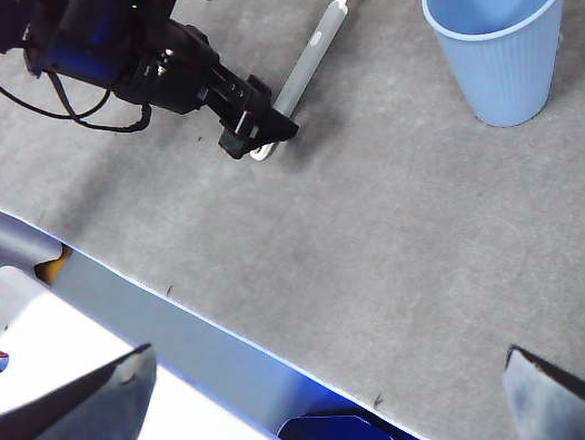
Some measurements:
**Question:** In gripper coordinates, how is the brush handle near (304, 61) offset from the fingertips in centimeters? Answer in JSON. Count right and up and forward as positive.
**Answer:** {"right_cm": -2.6, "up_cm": 7.5, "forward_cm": 37.5}

**Question:** In the direction the gripper is pointing, how far off is the cup near (497, 56) in centimeters? Answer in JSON.
**Answer:** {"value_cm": 20.1}

**Question:** What planar nudge makes the fingers point straight at the cup near (497, 56) in centimeters? Answer in JSON. Count right and up as positive.
**Answer:** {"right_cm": 9.6, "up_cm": 7.7}

